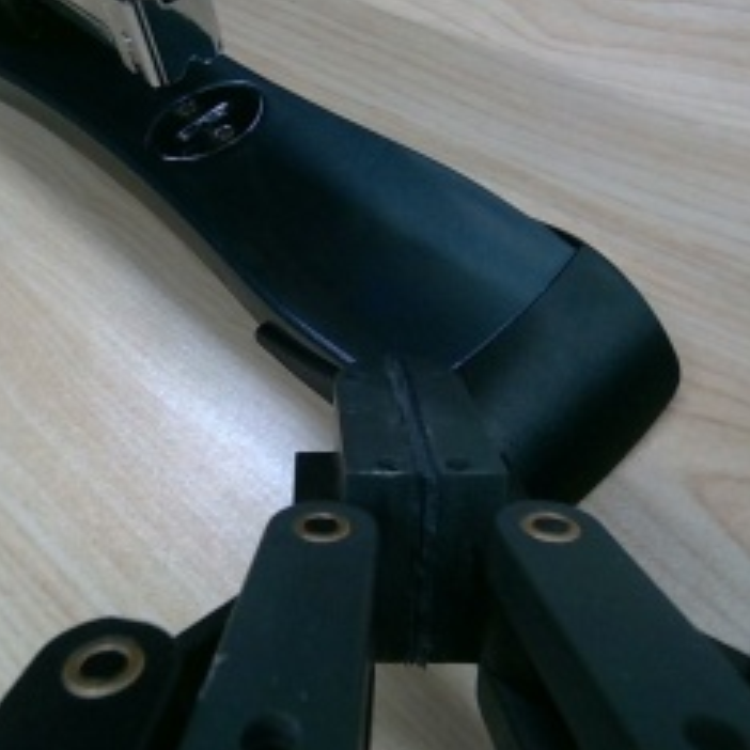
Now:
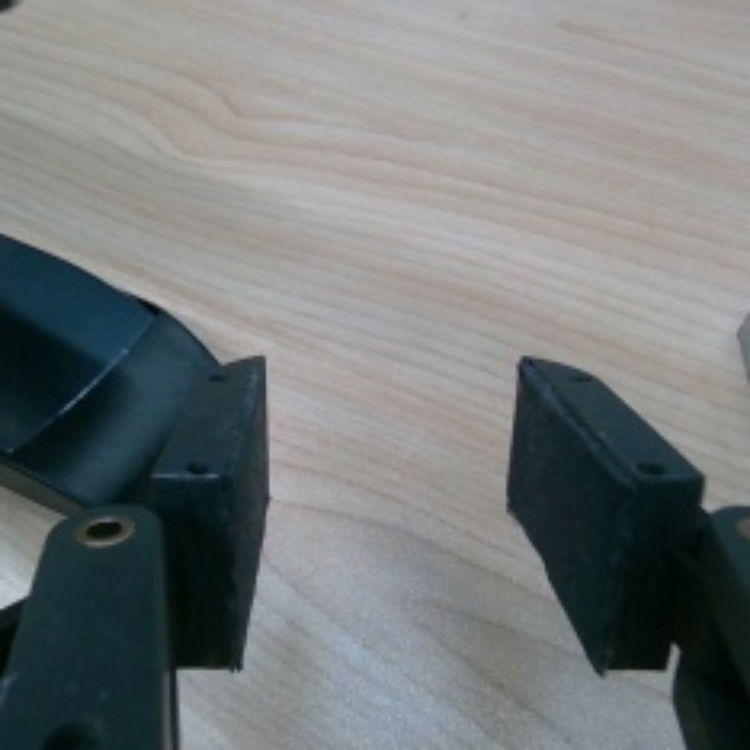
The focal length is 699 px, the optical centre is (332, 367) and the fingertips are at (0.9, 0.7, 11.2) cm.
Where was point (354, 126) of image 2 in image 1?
out of view
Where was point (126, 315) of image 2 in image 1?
[538, 244]
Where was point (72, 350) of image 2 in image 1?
[466, 276]
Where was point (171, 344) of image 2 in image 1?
[599, 284]
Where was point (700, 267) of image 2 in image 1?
out of view
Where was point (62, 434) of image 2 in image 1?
[471, 376]
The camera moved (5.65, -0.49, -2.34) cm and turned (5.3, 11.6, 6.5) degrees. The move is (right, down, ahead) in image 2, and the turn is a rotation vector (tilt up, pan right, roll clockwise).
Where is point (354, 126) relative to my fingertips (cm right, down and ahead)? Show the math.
Match in image 1: out of view, so can't triangulate
Depth by eye ≈ 22.4 cm
Right of the camera = (x - centre x) * depth / focal length = (354 - 332) * 22.4 / 699 = 0.7 cm
Down from the camera = (y - centre y) * depth / focal length = (126 - 367) * 22.4 / 699 = -7.7 cm
Offset = (right, down, depth) - fingertips = (0.7, -7.7, 22.4) - (0.9, 0.7, 11.2) = (-0.2, -8.4, 11.2) cm
Between the fingers? no
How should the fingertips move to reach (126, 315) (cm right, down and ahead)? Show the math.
Match in image 1: (538, 244)
Lens distortion: small
Without the rotation = (538, 244) rotated by (-5.3, -11.6, -6.5) degrees = (379, 299)
Disparity in x = 379 - 126 = 253 px
Pixels from centre = 379 - 332 = 47 px
Depth = (focal length * move right - pixels from centre * move ahead) / disparity = (699 * 5.65 - 47 * (-2.34)) / 253 = (3949.35 - (-109.98)) / 253 = 4059.33 / 253 = 16.0 cm
Right of the camera = (x - centre x) * depth / focal length = (126 - 332) * 16.0 / 699 = -4.7 cm
Down from the camera = (y - centre y) * depth / focal length = (315 - 367) * 16.0 / 699 = -1.2 cm
Offset = (right, down, depth) - fingertips = (-4.7, -1.2, 16.0) - (0.9, 0.7, 11.2) = (-5.6, -1.9, 4.8) cm
Between the fingers? no
